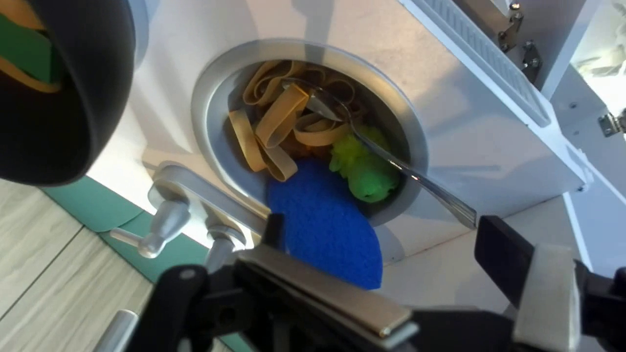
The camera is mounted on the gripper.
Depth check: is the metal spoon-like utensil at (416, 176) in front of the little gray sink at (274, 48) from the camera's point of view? no
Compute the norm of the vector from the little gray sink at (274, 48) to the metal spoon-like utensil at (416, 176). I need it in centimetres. 11.6 cm
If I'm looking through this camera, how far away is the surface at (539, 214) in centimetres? 21.9 cm
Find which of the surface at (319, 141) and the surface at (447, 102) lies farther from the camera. the surface at (319, 141)
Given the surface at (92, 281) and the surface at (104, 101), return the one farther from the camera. the surface at (92, 281)
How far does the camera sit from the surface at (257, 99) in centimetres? 25.8 cm
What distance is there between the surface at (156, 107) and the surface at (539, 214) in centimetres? 26.1 cm
